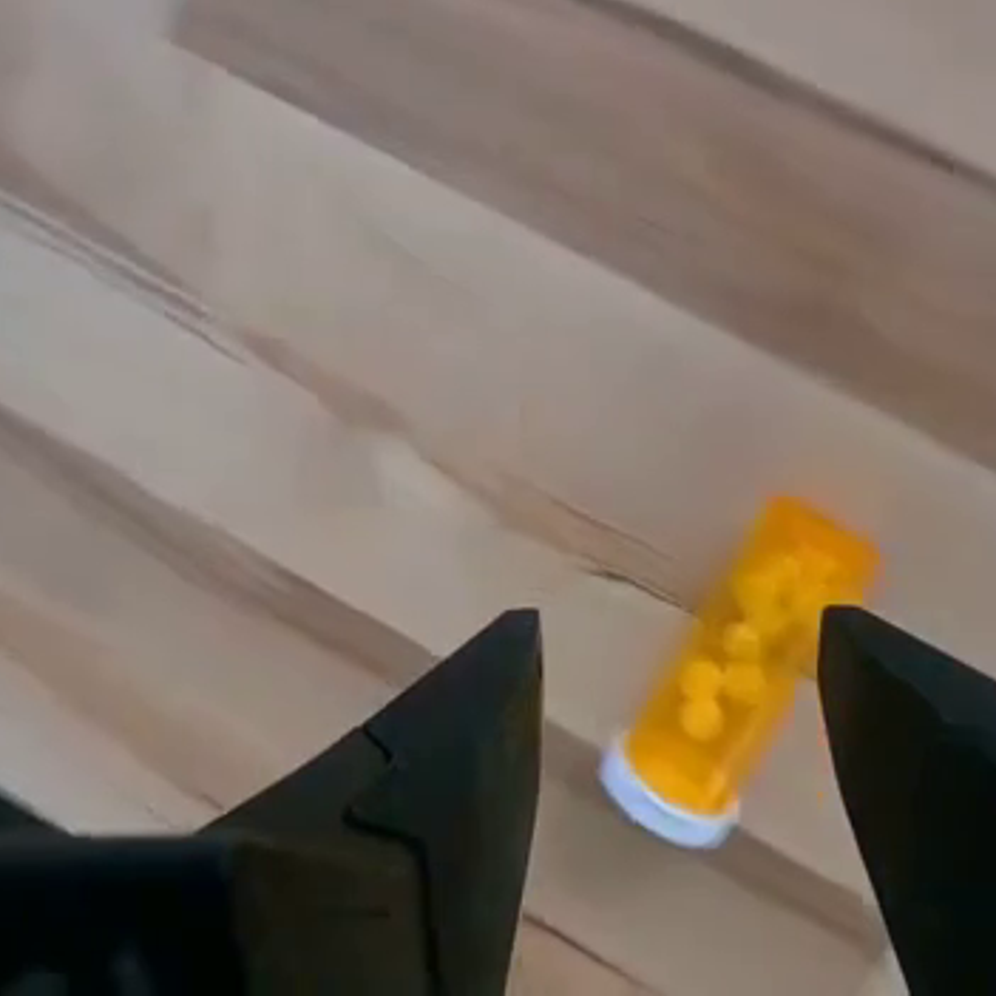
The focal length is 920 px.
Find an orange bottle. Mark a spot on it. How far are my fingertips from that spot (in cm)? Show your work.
Where the fingertips would meet: pixel (698, 643), depth ≈ 10.9 cm
Orange bottle: pixel (739, 671), depth ≈ 17.6 cm
Forward = object depth - fingertip depth = 17.6 - 10.9 = 6.7 cm
Right of the fingertips ≈ 1.4 cm
Down from the fingertips ≈ 1.7 cm
Distance = sqrt(forward^2 + right^2 + down^2) = sqrt(6.7^2 + 1.4^2 + 1.7^2) = 7.1 cm
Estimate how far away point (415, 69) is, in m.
0.18
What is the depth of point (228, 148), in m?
0.19
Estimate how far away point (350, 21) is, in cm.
17.9
